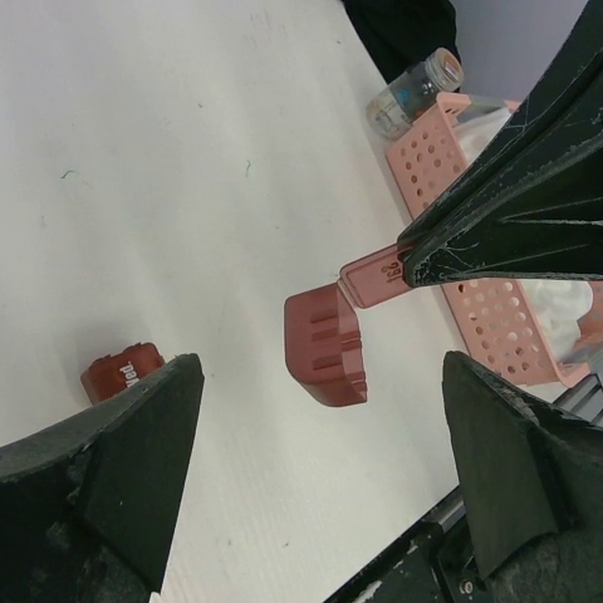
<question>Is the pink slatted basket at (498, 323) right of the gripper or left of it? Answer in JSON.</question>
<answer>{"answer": "right"}</answer>
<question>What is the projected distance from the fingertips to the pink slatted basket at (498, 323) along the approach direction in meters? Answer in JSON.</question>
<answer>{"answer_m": 0.196}</answer>
